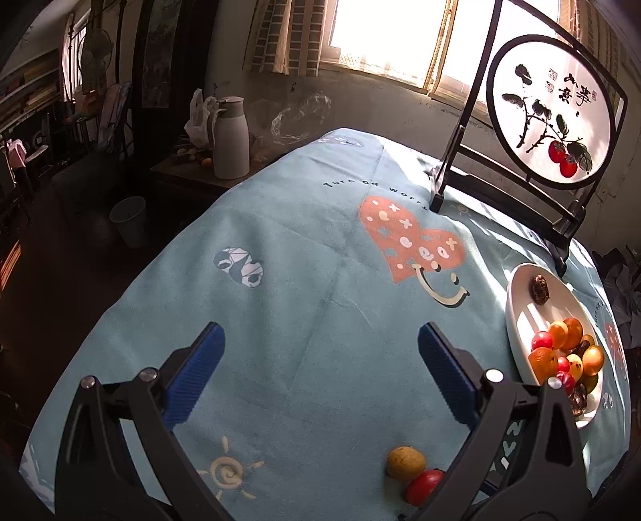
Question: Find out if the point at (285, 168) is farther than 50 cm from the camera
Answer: No.

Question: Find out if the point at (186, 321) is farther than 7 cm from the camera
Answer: Yes.

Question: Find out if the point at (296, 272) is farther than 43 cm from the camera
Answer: No.

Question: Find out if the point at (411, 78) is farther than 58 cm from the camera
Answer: Yes.

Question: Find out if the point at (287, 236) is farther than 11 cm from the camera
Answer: Yes.

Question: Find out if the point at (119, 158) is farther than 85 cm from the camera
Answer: Yes.

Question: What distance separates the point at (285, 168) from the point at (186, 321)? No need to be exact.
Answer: Somewhere around 26 cm.

